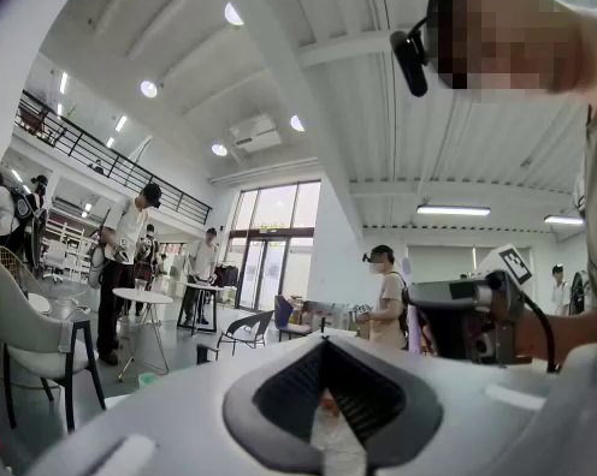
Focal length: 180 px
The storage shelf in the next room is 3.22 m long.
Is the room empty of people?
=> No, several people are there.
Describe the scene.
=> A bright, high-ceilinged indoor space with white walls, a balcony with a dark railing and tall glass doors at the back. Several people, some wearing caps or headgear, stand around among chairs and small tables. In the foreground are dark, ridged gripper jaws, and a person with a blurred face leans in at the upper right.
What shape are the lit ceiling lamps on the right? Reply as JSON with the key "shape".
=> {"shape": "long and narrow"}
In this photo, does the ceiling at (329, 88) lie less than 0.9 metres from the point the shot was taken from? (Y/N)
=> N
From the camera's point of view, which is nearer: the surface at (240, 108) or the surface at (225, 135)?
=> the surface at (240, 108)
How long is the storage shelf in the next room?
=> 3.22 m
